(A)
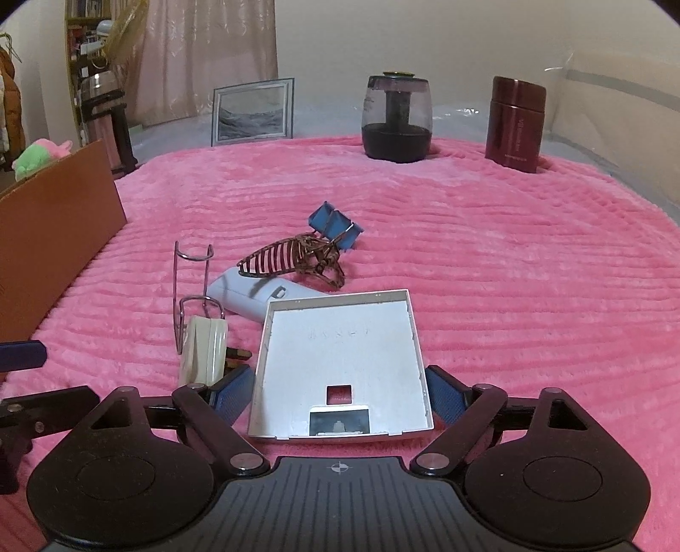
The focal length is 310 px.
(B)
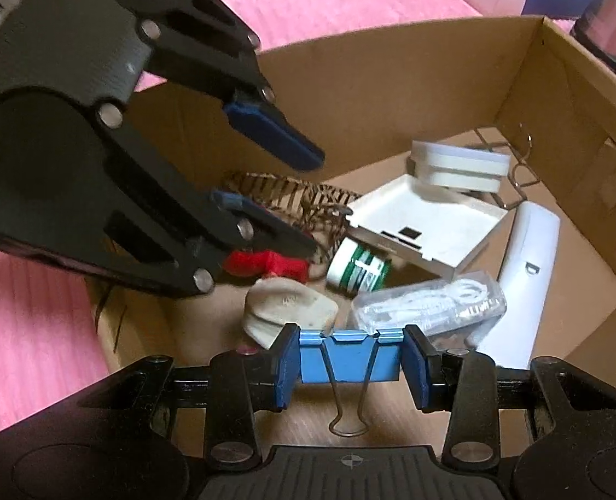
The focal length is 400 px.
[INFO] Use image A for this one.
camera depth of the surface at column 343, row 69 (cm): 102.6
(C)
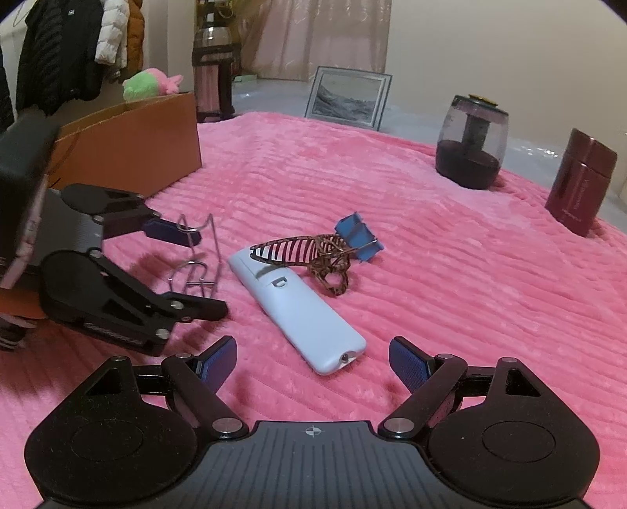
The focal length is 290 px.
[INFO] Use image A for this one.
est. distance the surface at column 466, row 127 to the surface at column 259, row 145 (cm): 69.2
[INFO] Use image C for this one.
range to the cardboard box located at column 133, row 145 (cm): 30.1
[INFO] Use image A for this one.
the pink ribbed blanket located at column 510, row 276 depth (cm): 24.1
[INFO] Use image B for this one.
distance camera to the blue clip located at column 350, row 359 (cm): 13.7
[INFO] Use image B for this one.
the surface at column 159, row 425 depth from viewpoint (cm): 7.2
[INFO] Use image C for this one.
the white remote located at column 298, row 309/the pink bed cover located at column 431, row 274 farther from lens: pink bed cover
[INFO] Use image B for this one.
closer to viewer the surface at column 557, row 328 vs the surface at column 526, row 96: surface at column 557, row 328
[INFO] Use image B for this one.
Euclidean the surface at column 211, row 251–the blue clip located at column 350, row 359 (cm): 5.9
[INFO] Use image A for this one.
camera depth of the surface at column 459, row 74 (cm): 99.3
